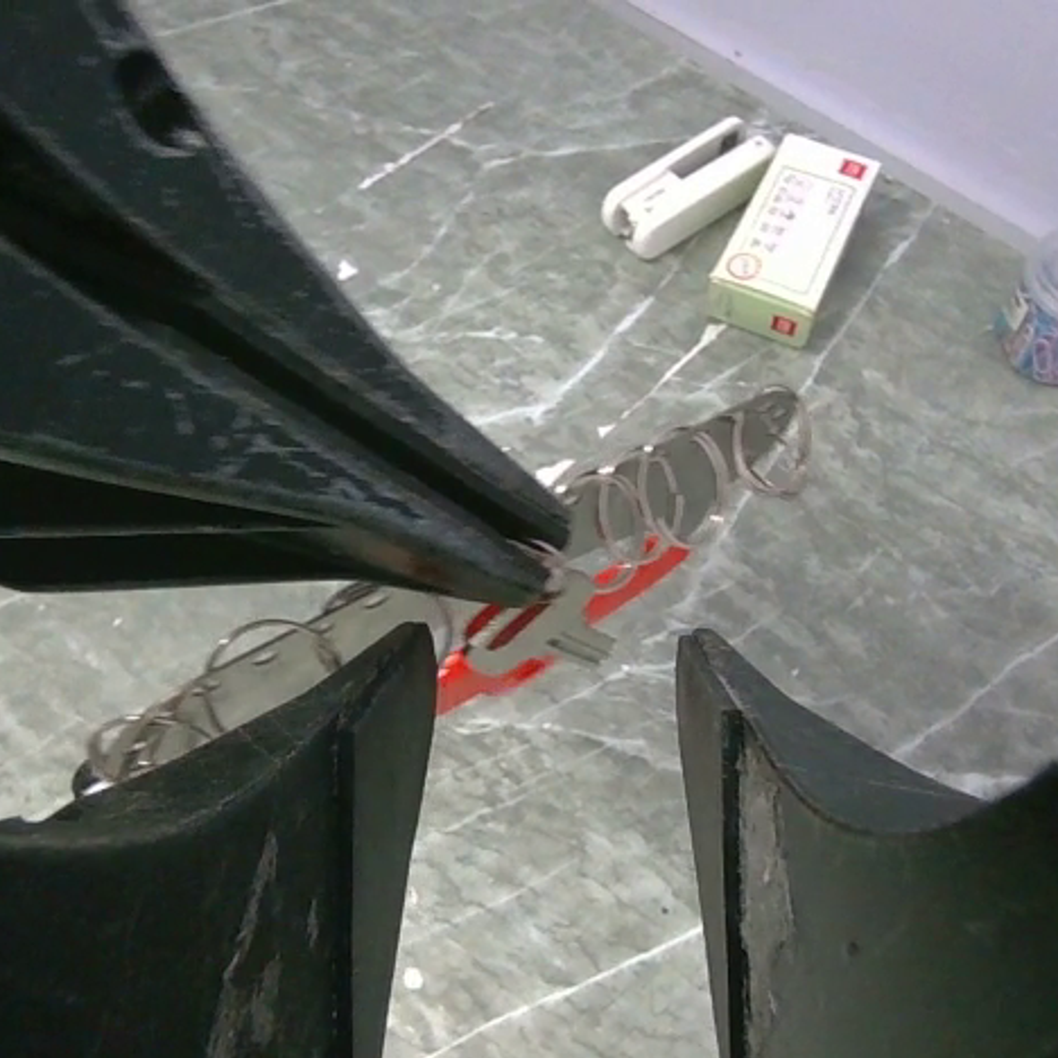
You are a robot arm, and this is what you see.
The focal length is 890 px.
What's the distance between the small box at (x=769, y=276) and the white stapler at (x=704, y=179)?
Around 8.2 cm.
